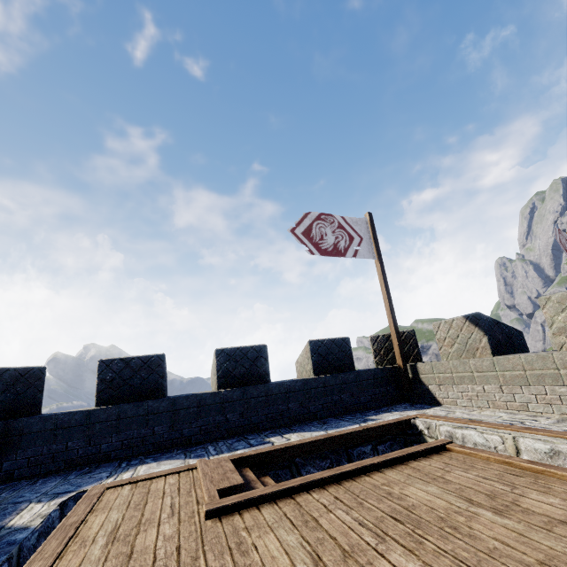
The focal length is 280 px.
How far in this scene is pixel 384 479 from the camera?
3.17 m

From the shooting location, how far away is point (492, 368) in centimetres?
580

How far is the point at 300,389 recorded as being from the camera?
7.14 metres

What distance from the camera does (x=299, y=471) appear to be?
518cm

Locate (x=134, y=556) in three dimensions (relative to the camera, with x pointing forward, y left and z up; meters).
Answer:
(2.31, 1.22, -2.23)

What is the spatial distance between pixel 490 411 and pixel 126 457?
733 cm

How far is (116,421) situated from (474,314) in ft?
26.2

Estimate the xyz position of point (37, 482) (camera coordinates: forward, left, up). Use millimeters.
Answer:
(4773, 4139, -3349)

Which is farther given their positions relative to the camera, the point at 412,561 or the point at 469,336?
the point at 469,336

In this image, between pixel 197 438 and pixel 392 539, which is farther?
pixel 197 438

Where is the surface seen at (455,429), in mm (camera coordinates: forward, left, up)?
(4957, -3013, -2548)

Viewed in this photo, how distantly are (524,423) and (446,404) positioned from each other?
90.5 inches

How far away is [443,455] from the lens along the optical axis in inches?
144

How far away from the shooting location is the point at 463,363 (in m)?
6.38

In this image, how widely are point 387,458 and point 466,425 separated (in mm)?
2311

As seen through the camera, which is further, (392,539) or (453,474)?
(453,474)

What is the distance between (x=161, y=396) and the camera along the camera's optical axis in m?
6.35

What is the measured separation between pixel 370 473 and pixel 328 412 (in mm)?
3941

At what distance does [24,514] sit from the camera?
348cm

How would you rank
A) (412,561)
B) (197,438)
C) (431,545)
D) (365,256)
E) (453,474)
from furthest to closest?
(365,256) → (197,438) → (453,474) → (431,545) → (412,561)

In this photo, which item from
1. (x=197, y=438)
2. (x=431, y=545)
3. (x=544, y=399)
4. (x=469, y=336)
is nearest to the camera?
(x=431, y=545)

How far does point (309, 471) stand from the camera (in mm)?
5238

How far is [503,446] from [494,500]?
7.70 ft
